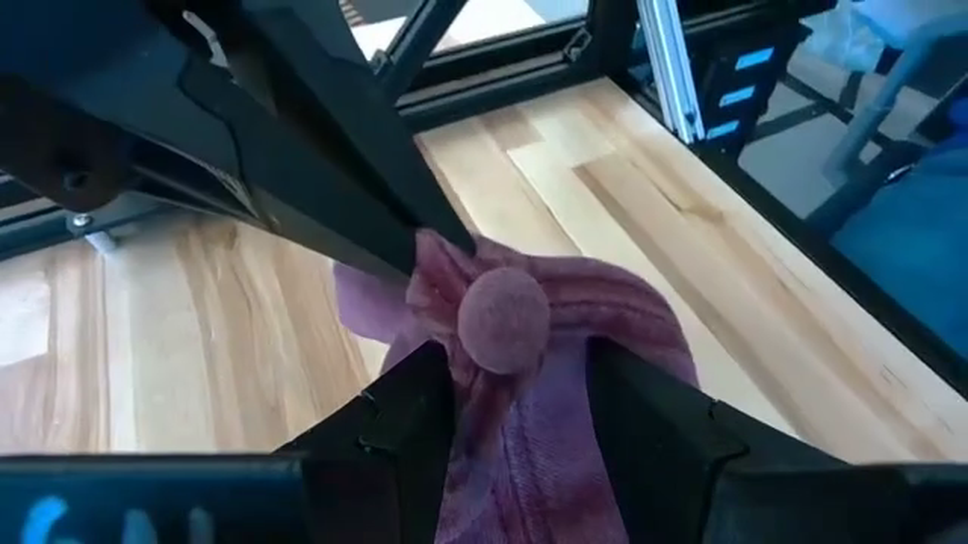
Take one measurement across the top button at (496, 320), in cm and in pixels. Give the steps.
Physical size ≈ 1.8 cm
Opposite edges: (457, 320), (549, 320)
Size in pixels = 549 − 457 = 92 px
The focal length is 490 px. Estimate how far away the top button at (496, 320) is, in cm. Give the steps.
Distance from the camera = focal length × physical size / size in pixels = 490 × 1.8 / 92 = 9.6 cm
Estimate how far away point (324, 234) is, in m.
0.088
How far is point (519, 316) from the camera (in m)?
0.092
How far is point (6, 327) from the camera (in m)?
0.297
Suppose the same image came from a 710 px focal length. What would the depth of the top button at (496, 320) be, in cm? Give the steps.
Distance from the camera = focal length × physical size / size in pixels = 710 × 1.8 / 92 = 13.9 cm
